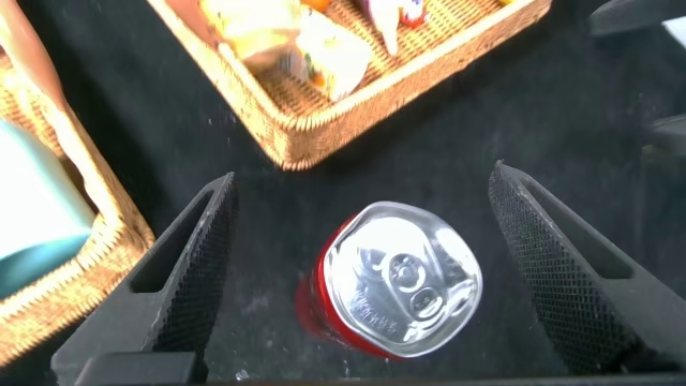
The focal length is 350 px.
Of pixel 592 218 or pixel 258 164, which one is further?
pixel 592 218

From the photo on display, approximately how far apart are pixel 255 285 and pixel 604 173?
1.155 feet

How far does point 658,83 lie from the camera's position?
0.41m

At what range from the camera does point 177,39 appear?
31.1 cm

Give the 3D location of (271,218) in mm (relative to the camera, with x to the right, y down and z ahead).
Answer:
(-50, 21, 268)

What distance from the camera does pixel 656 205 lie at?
34.2cm

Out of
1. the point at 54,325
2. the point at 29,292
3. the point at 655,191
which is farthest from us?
the point at 655,191

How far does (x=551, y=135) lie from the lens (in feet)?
1.15

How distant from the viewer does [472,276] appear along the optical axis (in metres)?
0.12

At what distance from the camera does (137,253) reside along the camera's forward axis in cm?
22.4

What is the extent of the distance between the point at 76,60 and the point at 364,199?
0.27 m

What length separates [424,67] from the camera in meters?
0.27

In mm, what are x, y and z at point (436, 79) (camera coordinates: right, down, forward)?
(96, -106, 329)

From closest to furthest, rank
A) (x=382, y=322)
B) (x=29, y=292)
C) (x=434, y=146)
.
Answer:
(x=382, y=322) → (x=29, y=292) → (x=434, y=146)

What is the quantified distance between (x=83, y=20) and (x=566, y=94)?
1.576 feet

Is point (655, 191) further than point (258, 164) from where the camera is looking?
Yes

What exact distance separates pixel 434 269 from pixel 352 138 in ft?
0.66

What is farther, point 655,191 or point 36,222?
point 655,191

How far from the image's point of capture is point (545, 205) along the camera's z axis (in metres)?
0.10

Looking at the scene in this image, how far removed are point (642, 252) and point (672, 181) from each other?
3.91 inches

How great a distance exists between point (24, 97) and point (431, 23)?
1.215 feet

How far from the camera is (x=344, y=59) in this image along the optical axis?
276mm

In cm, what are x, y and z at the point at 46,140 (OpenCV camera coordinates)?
(-21.2, -3.7, 25.2)
